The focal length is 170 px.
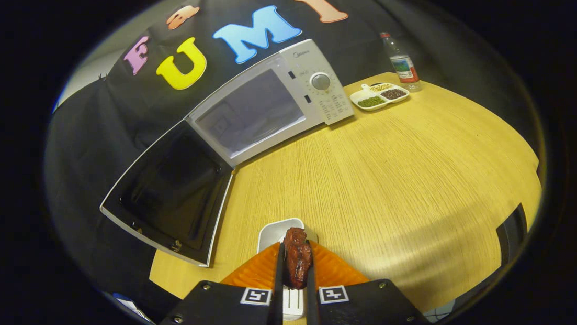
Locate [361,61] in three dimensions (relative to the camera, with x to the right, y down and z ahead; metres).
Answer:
(0.313, -0.522, 0.581)

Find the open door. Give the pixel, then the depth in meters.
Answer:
[171,190], 0.280 meters

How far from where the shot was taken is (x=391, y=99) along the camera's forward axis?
1.085ft

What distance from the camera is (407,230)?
0.135 metres

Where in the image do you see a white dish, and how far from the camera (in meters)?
[275, 233], 0.211 meters

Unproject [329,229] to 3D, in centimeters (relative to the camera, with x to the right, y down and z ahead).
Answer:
(5.2, 9.7, 19.6)

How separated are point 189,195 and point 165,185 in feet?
0.206

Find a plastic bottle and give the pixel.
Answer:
(400, 62)

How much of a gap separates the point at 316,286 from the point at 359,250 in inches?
4.33

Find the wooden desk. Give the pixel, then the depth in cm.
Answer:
(400, 180), 18.9 cm

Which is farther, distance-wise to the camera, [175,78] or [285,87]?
[175,78]

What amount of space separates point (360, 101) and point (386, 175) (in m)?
0.284

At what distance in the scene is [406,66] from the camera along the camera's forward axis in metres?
0.280

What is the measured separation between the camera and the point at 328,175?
0.275 meters

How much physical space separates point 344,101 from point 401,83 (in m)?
0.208

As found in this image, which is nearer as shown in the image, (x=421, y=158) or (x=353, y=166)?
(x=421, y=158)

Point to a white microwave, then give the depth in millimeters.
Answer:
(290, 93), 349 millimeters

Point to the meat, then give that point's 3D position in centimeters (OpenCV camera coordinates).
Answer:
[297, 257], at (0.5, 7.2, 9.7)

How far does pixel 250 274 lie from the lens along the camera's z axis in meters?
0.080

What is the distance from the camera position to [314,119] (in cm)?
39.6

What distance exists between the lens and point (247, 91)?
1.192 ft

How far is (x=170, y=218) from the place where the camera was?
0.242 m

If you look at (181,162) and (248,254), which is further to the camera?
(181,162)
